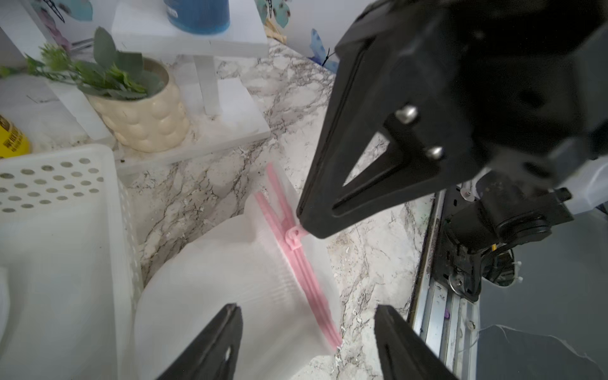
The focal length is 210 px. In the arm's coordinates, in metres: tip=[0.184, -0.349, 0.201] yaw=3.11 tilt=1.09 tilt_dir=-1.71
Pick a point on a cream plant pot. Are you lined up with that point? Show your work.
Cream plant pot: at (145, 122)
Going straight down, the gripper lands at: (273, 336)
Gap right in the picture: about -0.184 m
Gap up in the picture: about 0.207 m
Picture right, in the arm's axes = (cos(yaw), sin(yaw)) = (cos(3.11), sin(3.11)) = (-1.000, 0.032)
Picture up, in the arm's axes = (-sin(yaw), cos(yaw)) = (-0.032, -1.000)
Move = gap right * picture right + gap up * picture up = -0.184 * (-1.000, 0.032) + 0.207 * (-0.032, -1.000) = (0.177, -0.213) m
Target = tip + move = (0.184, -0.349) + (0.177, -0.213) = (0.361, -0.562) m
Distance to move = sqrt(0.177^2 + (-0.213)^2) = 0.277 m
Lined up (within 0.02 m)? 0.277 >= 0.02, so no
